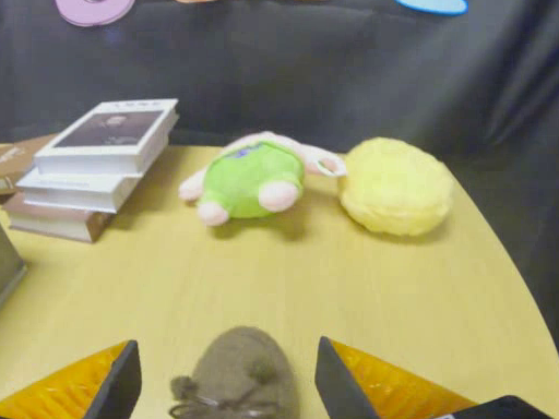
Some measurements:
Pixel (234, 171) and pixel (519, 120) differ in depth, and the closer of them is pixel (234, 171).
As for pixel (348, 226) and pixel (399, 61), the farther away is pixel (399, 61).
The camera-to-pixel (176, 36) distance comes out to 74 cm.
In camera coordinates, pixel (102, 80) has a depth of 81 cm.
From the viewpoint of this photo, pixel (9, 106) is 84 cm away.
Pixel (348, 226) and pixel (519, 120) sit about 59 cm from each other.
